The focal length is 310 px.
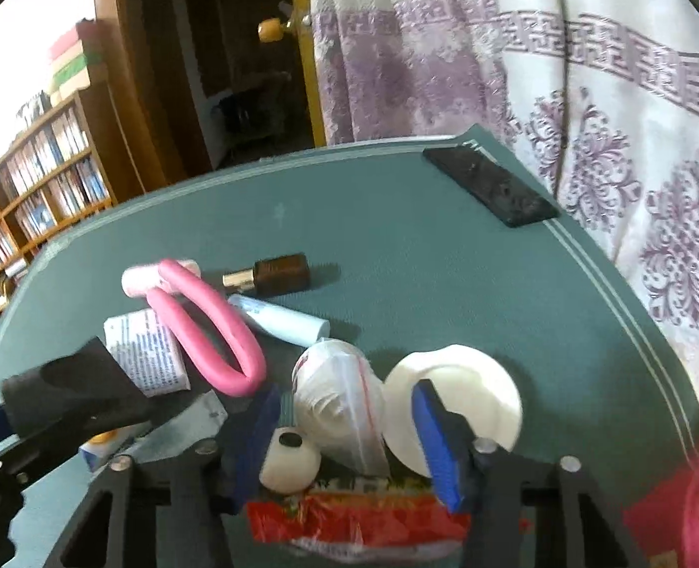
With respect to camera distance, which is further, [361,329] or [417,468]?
[361,329]

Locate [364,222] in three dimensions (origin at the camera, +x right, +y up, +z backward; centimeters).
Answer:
(1.3, 5.4, -26.2)

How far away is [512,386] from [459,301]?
0.256ft

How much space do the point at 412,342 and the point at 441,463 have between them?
0.103 metres

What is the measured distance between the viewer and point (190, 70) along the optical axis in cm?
182.3

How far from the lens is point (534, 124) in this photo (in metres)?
0.255

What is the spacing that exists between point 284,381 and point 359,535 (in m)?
0.095

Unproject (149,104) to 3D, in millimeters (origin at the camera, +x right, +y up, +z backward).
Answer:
(-902, 847, -1007)

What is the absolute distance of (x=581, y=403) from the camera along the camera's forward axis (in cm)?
12.9

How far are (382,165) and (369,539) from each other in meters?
0.349

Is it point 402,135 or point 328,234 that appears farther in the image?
point 402,135

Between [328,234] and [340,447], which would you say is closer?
[340,447]

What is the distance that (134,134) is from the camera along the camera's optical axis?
0.999 metres

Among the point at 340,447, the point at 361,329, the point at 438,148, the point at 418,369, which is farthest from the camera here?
the point at 438,148

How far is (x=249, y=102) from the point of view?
2.455m

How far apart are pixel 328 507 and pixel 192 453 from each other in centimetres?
6.0

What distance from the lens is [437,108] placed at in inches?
16.07

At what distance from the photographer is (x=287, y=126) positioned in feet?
9.096

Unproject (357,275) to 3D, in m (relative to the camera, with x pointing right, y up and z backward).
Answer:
(0.006, 0.006, -0.217)

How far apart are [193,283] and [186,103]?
94.72 inches

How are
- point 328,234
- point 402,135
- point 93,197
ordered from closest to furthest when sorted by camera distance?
point 328,234 < point 402,135 < point 93,197

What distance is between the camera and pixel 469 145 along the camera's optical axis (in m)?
0.369

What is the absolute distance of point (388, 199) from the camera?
0.935ft
